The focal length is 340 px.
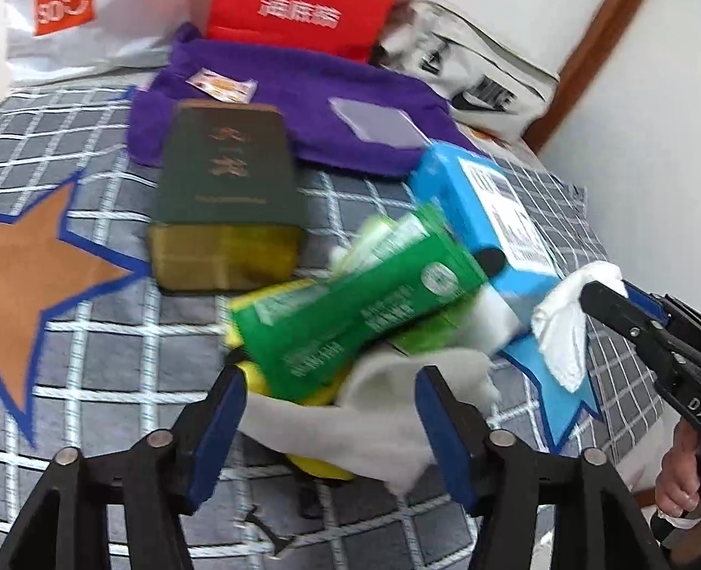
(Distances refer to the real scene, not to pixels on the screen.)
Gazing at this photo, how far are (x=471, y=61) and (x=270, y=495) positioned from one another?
0.553 m

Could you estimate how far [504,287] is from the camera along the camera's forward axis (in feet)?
0.667

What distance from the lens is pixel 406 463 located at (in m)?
0.121

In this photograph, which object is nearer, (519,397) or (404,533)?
(404,533)

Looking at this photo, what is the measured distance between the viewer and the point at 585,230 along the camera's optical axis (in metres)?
0.472

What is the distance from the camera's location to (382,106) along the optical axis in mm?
389

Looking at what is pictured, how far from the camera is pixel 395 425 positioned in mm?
126

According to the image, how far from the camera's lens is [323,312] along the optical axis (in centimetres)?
15.7

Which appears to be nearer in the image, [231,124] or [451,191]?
[231,124]

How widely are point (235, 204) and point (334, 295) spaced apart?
0.064 m

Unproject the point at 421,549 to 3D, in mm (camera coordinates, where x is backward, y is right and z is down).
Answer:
(-144, 42, 147)

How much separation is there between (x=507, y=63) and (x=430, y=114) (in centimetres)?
20.1

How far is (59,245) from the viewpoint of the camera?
0.509 feet

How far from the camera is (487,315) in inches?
7.34

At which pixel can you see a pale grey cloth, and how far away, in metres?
(370, 426), 0.126 metres

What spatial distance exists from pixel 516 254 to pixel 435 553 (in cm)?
20.3

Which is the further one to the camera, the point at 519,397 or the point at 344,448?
the point at 519,397

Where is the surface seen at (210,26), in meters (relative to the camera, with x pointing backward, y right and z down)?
(-0.307, -0.170, -0.328)
